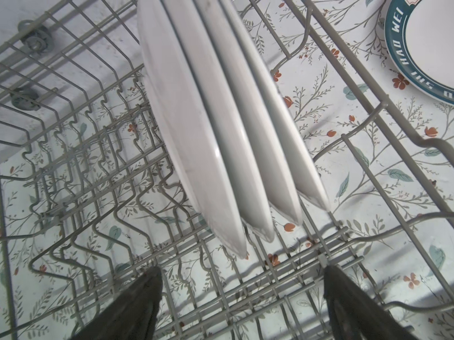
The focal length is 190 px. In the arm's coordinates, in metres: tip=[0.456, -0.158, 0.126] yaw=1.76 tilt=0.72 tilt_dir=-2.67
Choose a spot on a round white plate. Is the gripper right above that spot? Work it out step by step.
Round white plate: pixel (179, 12)
Spot straight below the gripper: (270, 242)
Error right in the image ~ -0.009 m
Error up in the image ~ 0.092 m
Image right, in the arm's axes = (cos(yaw), sin(yaw)) = (cos(1.76), sin(1.76)) = (-0.188, 0.982)
Image up, in the arm's axes = (-sin(yaw), cos(yaw)) = (-0.982, -0.188)
Move = error right * image right + error up * image up = -0.009 * (-0.188, 0.982) + 0.092 * (-0.982, -0.188) = (-0.089, -0.026) m
Goal = tip + move = (0.456, -0.158) + (-0.089, -0.026) = (0.367, -0.184) m
Length of the move = sqrt((-0.089)**2 + (-0.026)**2) = 0.093 m
Lined up (within 0.02 m)? 0.093 >= 0.02, so no
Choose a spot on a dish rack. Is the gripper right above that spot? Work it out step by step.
Dish rack: pixel (84, 180)
Spot straight below the gripper: (270, 242)
Error right in the image ~ -0.263 m
Error up in the image ~ 0.077 m
Image right, in the arm's axes = (cos(yaw), sin(yaw)) = (cos(1.76), sin(1.76)) = (-0.188, 0.982)
Image up, in the arm's axes = (-sin(yaw), cos(yaw)) = (-0.982, -0.188)
Move = error right * image right + error up * image up = -0.263 * (-0.188, 0.982) + 0.077 * (-0.982, -0.188) = (-0.026, -0.273) m
Goal = tip + move = (0.456, -0.158) + (-0.026, -0.273) = (0.430, -0.431) m
Length of the move = sqrt((-0.026)**2 + (-0.273)**2) = 0.274 m
Lined up (within 0.02 m)? 0.274 >= 0.02, so no
